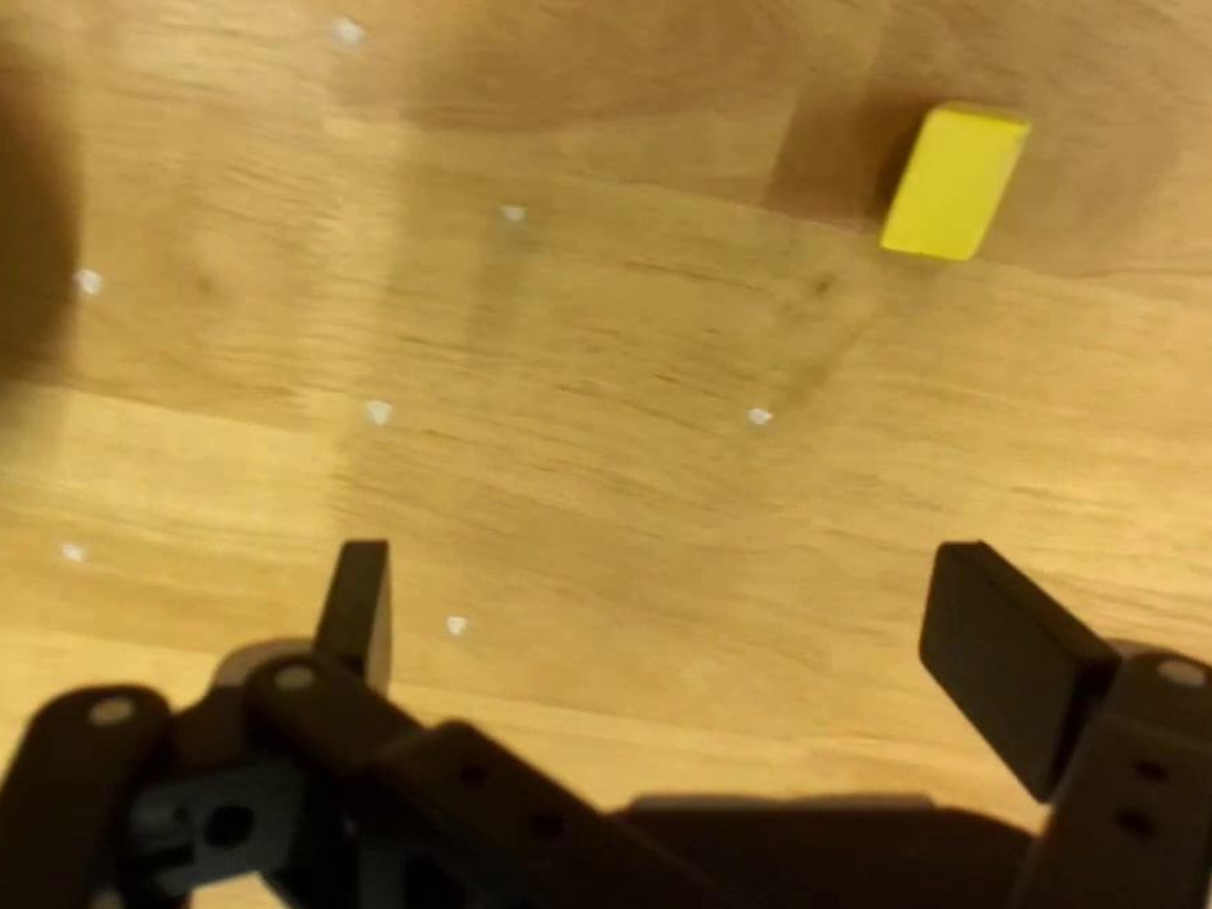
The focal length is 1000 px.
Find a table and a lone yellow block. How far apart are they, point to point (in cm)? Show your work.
Table: at (594, 449), depth ≈ 25.4 cm
Lone yellow block: at (954, 180), depth ≈ 20.2 cm
Gap in the image plane ≈ 8.5 cm
Depth gap = 25.4 - 20.2 = 5.2 cm
Total distance = √(gap in the image plane² + depth gap²) = √(8.5² + 5.2²) = 10.0 cm
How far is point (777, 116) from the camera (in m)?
0.214
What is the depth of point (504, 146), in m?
0.216
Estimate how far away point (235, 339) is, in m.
0.237
